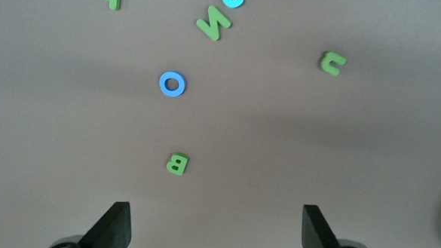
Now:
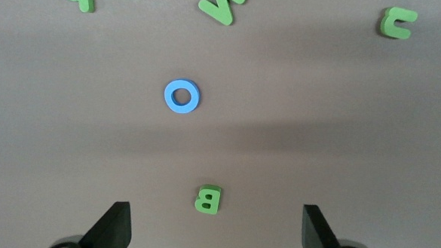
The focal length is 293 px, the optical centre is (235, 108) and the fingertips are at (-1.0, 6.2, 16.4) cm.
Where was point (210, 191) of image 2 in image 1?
[180, 158]
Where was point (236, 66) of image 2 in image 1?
[216, 70]
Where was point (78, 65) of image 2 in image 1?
[98, 46]
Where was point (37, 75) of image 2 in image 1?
[65, 46]
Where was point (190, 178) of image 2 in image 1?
[166, 145]
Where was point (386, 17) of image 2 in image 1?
[325, 58]
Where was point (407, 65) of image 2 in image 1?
[334, 94]
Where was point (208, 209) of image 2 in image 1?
[176, 170]
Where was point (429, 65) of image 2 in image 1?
[349, 97]
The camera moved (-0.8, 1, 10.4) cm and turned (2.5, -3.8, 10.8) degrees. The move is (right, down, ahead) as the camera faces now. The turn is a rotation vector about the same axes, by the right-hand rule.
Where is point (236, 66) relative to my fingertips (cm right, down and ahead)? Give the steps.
In image 1: (216, 70)
Lens distortion: small
Without the rotation = (216, 70) rotated by (-2.5, 3.8, -10.8) degrees = (230, 85)
Parallax in y = 85 - 66 = 19 px
Pixels from centre = 85 - 108 = -23 px
Depth = (focal length * move down - pixels from centre * move ahead) / parallax = (293 * 1 - (-23) * 10.4) / 19 = (293 - (-239.2)) / 19 = 532.2 / 19 = 28.0 cm
Right of the camera = (x - centre x) * depth / focal length = (236 - 235) * 28.0 / 293 = 0.1 cm
Down from the camera = (y - centre y) * depth / focal length = (66 - 108) * 28.0 / 293 = -4.0 cm
Offset = (right, down, depth) - fingertips = (0.1, -4.0, 28.0) - (-1.0, 6.2, 16.4) = (1.1, -10.2, 11.6) cm
If I closed now, would that point be between the fingertips? no
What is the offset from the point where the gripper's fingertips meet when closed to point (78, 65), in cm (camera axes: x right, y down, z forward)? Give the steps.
In image 1: (98, 46)
Lens distortion: small
Without the rotation = (98, 46) rotated by (-2.5, 3.8, -10.8) degrees = (114, 85)
Parallax in x = 114 - 78 = 36 px
Pixels from centre = 114 - 235 = -121 px
Depth = (focal length * move right - pixels from centre * move ahead) / parallax = (293 * (-0.8) - (-121) * 10.4) / 36 = (-234.4 - (-1258.4)) / 36 = 1024 / 36 = 28.4 cm
Right of the camera = (x - centre x) * depth / focal length = (78 - 235) * 28.4 / 293 = -15.2 cm
Down from the camera = (y - centre y) * depth / focal length = (65 - 108) * 28.4 / 293 = -4.2 cm
Offset = (right, down, depth) - fingertips = (-15.2, -4.2, 28.4) - (-1.0, 6.2, 16.4) = (-14.2, -10.4, 12.0) cm
If I closed now, would that point be between the fingertips? no
